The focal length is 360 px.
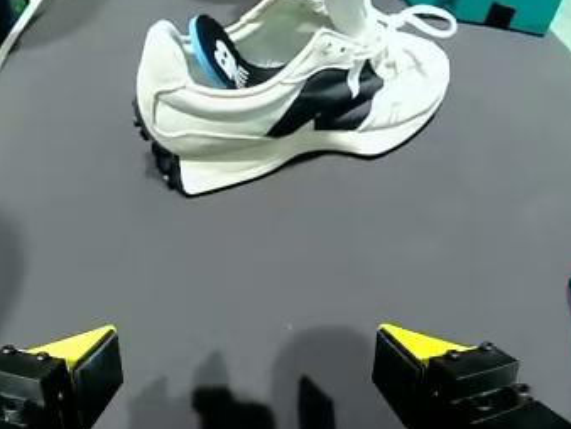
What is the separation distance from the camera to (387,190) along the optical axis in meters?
0.286

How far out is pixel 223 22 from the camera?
0.398 m

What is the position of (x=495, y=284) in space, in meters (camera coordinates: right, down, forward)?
(0.170, 0.056, 0.249)

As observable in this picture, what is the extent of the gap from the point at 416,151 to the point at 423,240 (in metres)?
0.089

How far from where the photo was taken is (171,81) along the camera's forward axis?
7.67 inches

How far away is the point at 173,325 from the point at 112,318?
4.5 cm

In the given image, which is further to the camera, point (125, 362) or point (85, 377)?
point (125, 362)

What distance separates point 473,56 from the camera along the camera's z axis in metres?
0.398

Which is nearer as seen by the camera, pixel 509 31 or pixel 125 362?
pixel 125 362

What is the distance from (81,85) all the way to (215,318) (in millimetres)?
301

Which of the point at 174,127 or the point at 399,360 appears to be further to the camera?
the point at 174,127

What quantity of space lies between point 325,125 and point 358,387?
0.617ft

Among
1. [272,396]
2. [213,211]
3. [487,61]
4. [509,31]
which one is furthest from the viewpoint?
[509,31]

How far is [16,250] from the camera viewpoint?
0.786ft

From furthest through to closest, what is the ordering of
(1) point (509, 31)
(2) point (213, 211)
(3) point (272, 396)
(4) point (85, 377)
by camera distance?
(1) point (509, 31)
(2) point (213, 211)
(3) point (272, 396)
(4) point (85, 377)

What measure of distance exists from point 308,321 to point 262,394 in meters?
0.057

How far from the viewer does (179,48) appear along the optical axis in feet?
0.627

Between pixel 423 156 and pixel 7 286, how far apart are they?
14.82 inches

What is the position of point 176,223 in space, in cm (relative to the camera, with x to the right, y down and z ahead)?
(-8.2, 0.7, 26.2)

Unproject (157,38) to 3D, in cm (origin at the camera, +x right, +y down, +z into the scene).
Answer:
(-7.3, -10.5, 18.4)

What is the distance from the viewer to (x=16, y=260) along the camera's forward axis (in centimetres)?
23.5

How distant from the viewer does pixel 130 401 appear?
197 millimetres

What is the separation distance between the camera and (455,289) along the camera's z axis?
0.246 meters
